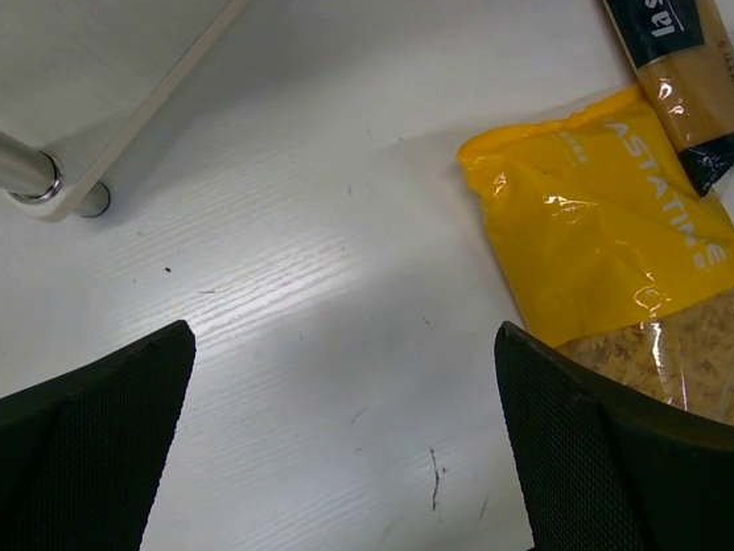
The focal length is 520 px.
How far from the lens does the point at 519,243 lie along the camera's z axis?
1.028ft

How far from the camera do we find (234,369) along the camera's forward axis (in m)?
0.339

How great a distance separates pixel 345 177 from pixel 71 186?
165mm

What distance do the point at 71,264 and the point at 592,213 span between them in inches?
12.89

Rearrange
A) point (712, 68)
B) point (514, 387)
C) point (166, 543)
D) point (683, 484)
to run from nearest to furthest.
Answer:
point (683, 484), point (514, 387), point (166, 543), point (712, 68)

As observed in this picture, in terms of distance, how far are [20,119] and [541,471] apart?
0.298 metres

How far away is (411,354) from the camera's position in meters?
0.350

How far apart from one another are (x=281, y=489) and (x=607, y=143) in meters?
0.306

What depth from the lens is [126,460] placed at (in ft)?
0.351

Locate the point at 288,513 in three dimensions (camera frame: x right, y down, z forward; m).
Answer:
(-0.051, 0.155, 0.337)

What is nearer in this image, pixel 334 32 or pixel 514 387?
pixel 514 387

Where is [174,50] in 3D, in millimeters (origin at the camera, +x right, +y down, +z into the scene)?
(-104, -122, 278)

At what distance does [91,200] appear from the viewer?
316mm

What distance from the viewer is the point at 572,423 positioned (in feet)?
0.305

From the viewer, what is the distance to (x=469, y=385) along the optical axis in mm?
352

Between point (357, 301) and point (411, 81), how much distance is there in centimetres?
15.8

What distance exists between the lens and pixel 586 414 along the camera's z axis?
3.42 inches

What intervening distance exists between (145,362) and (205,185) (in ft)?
0.813

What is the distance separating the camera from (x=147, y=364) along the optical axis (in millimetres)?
117

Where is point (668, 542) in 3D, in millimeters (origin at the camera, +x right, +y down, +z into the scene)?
(39, 34, 66)

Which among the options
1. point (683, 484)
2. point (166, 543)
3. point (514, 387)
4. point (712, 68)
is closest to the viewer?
point (683, 484)
